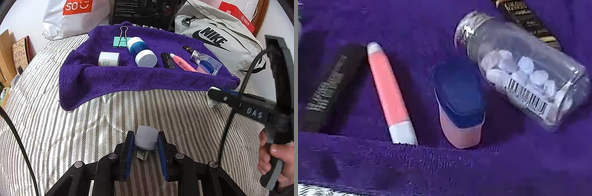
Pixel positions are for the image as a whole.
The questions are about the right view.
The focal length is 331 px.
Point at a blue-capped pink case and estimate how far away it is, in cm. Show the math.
Location: (459, 105)
Edge pixels: (439, 105), (485, 98)
Apparent span = √((485 − 439)² + (105 − 98)²) = 47 px
Real span ≈ 2.1 cm
Distance = focal length × real span ÷ apparent span = 331 × 2.1 ÷ 47 = 14.8 cm
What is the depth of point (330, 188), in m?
0.17
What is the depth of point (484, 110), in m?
0.15
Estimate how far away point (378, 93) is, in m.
0.19
